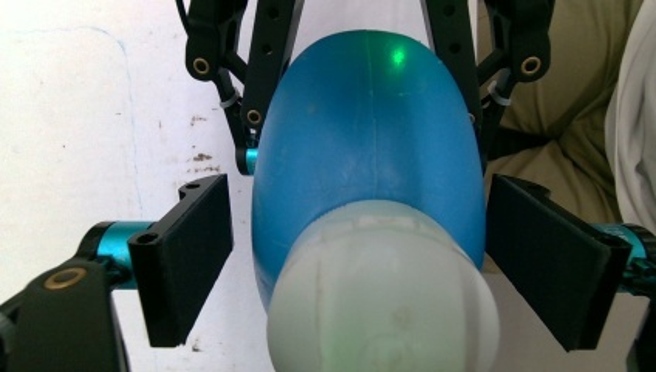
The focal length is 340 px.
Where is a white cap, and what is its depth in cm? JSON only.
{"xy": [384, 306], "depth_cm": 5.3}
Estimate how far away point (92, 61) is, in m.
0.294
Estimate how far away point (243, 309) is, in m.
0.308
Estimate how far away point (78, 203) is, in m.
0.307
